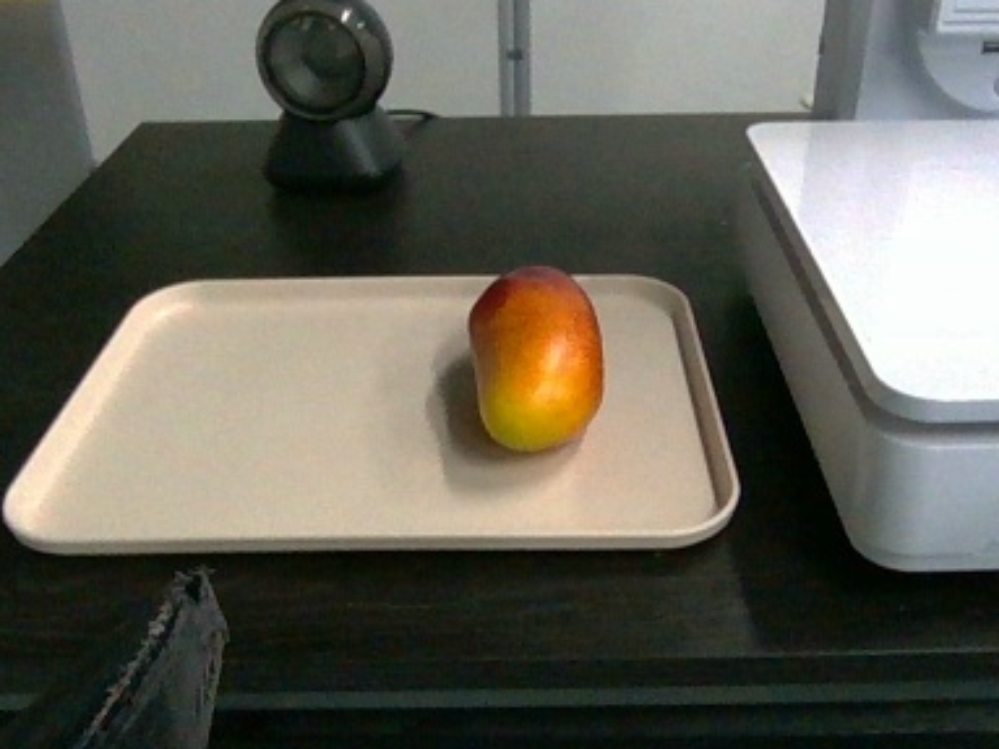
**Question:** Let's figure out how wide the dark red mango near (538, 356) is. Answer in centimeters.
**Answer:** Approximately 5.8 cm

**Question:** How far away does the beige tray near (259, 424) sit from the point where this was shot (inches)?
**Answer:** Approximately 19.3 in

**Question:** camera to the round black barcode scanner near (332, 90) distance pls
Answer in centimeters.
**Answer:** Approximately 71.4 cm

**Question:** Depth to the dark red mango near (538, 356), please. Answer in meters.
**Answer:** Approximately 0.447 m

